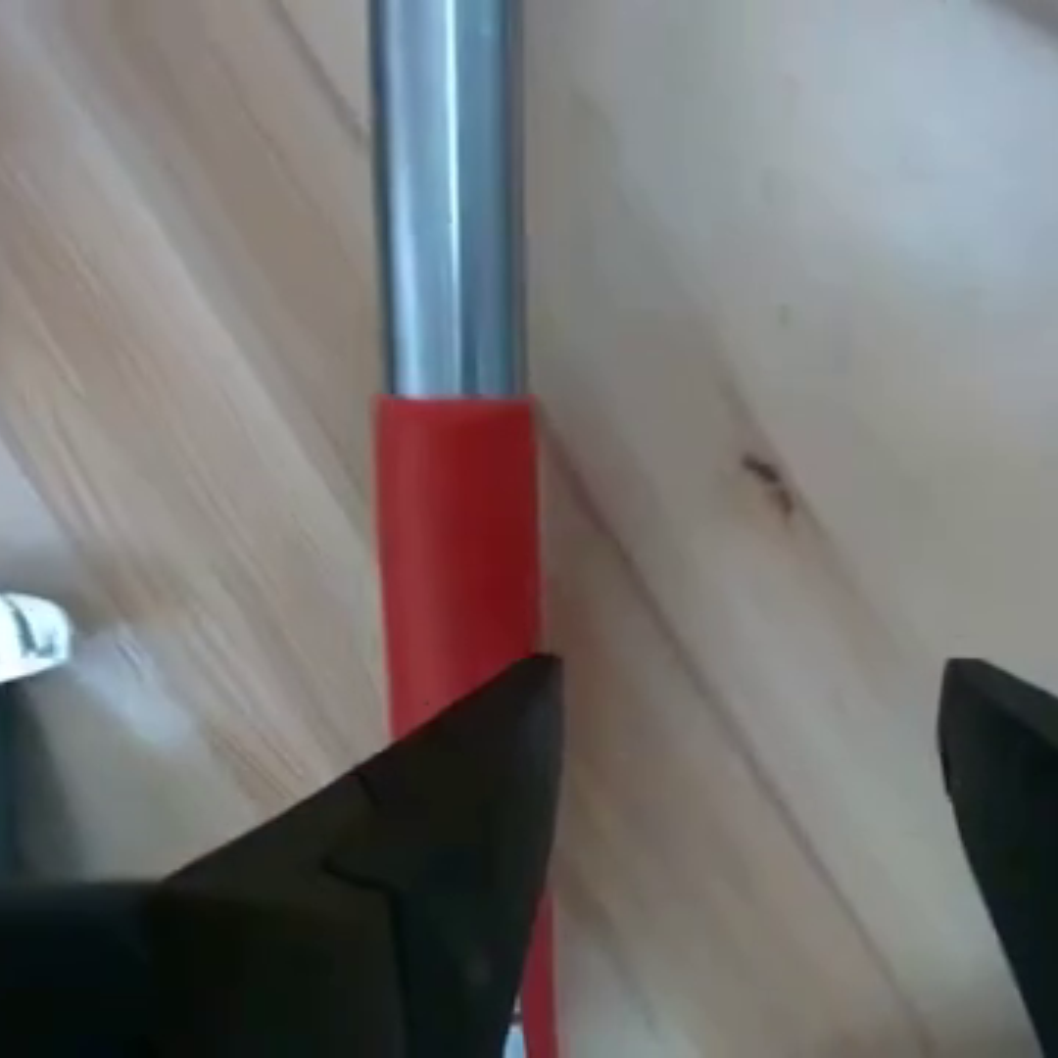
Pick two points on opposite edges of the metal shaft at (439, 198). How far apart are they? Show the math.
Real size: about 1.7 cm
Edges: (380, 199), (518, 197)
Apparent size = sqrt((518 - 380)^2 + (199 - 197)^2) = 138 px
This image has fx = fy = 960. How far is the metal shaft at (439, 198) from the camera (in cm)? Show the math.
Distance = focal length * real size / apparent size = 960 * 1.7 / 138 = 11.8 cm
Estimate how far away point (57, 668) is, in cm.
16.0
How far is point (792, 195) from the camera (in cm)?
13.0
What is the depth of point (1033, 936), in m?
0.08
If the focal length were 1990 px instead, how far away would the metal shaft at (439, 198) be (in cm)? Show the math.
Distance = focal length * real size / apparent size = 1990 * 1.7 / 138 = 24.5 cm
